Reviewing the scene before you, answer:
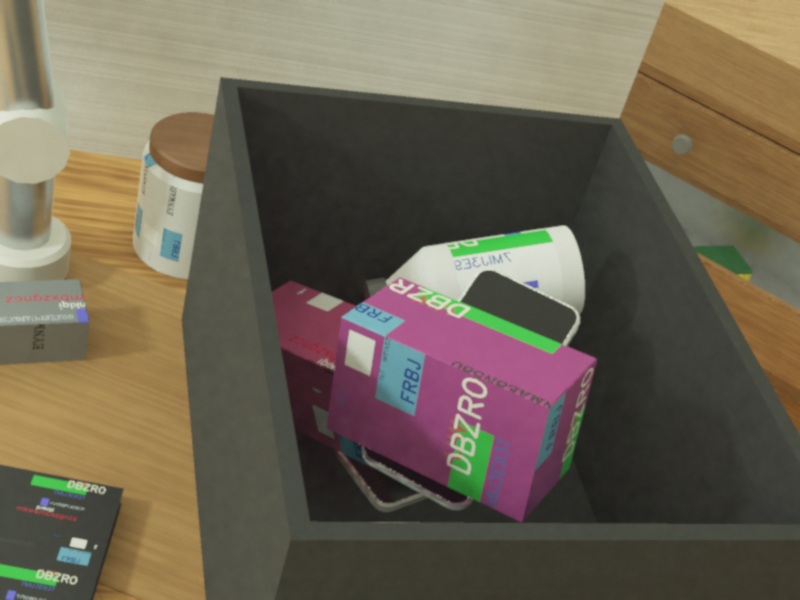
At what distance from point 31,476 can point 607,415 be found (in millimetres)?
403

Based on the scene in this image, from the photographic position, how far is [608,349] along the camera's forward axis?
93.3cm

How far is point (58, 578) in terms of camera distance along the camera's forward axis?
77.9 cm

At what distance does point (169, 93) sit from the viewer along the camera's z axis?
127.5 cm

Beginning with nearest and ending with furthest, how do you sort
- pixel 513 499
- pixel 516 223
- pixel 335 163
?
pixel 513 499, pixel 335 163, pixel 516 223

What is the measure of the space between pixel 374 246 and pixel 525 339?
0.281 meters

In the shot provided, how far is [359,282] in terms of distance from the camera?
1003mm

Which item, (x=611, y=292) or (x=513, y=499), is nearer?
(x=513, y=499)

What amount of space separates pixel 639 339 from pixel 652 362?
1.00 inches

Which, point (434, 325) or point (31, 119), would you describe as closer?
point (434, 325)

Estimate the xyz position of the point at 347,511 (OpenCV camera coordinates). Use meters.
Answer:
(-0.036, 0.147, 0.890)

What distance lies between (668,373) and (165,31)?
636mm

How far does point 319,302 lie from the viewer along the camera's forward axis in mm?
912

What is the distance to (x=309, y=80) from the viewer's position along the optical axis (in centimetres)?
127.8

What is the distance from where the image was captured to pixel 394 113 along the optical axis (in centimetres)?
90.6

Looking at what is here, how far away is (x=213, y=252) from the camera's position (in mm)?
859

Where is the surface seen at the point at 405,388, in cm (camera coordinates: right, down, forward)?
(0.3, 4.9, 71.4)

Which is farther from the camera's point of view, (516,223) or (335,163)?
(516,223)

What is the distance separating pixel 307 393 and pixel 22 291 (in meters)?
0.231

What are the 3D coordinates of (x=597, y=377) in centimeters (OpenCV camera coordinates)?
(14.6, 5.7, 94.9)

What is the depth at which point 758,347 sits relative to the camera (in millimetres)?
1691

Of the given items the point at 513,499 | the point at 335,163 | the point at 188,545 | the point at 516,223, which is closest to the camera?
the point at 513,499

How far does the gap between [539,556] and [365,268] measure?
41.3 centimetres
